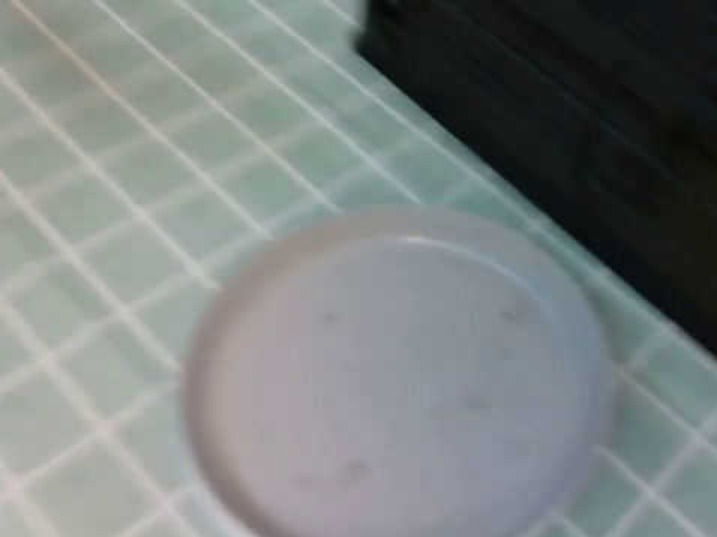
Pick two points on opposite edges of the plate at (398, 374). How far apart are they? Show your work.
Actual span ≈ 19.6 cm
Opposite edges: (186, 380), (609, 380)
Span in pixels = 609 − 186 = 423 px
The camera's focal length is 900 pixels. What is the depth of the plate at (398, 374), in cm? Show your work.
Depth = focal length × actual span ÷ span in pixels = 900 × 19.6 ÷ 423 = 41.7 cm
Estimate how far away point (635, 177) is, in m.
0.511
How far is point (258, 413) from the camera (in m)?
0.412
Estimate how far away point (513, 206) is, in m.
0.518
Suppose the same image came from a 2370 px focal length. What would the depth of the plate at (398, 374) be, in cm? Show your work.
Depth = focal length × actual span ÷ span in pixels = 2370 × 19.6 ÷ 423 = 109.8 cm
